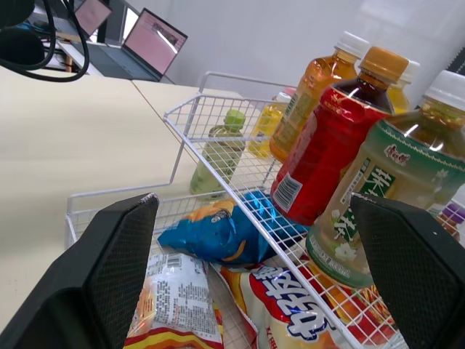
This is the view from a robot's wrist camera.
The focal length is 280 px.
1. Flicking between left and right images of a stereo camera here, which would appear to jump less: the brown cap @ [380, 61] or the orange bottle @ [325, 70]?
the orange bottle
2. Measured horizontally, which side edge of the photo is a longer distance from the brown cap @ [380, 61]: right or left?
left
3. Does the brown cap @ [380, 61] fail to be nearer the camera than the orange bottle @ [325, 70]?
no
